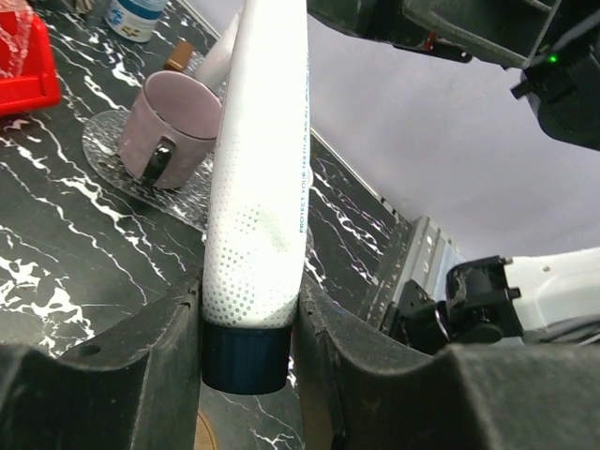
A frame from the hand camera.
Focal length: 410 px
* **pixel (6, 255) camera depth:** 0.284 m.
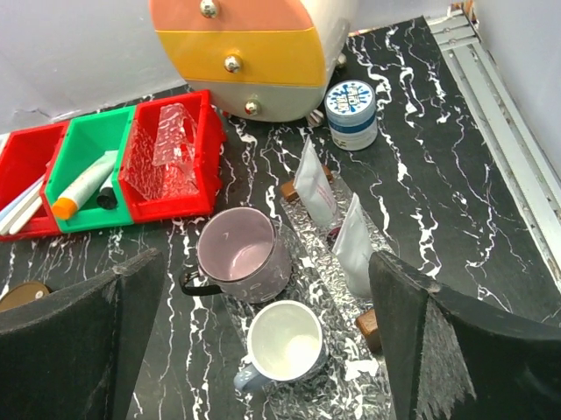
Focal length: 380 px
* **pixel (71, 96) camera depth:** 0.731 m.
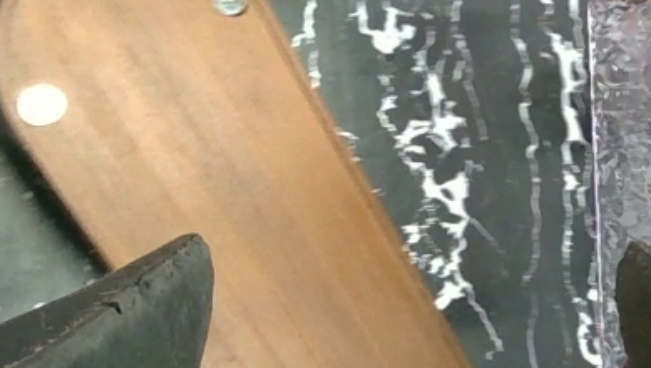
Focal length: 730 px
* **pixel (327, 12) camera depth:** 0.324 m.
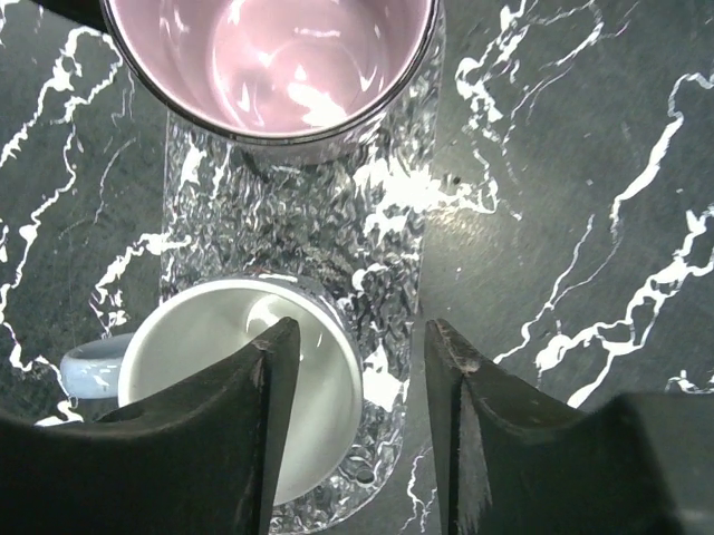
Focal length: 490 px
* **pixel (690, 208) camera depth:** 0.227 m.
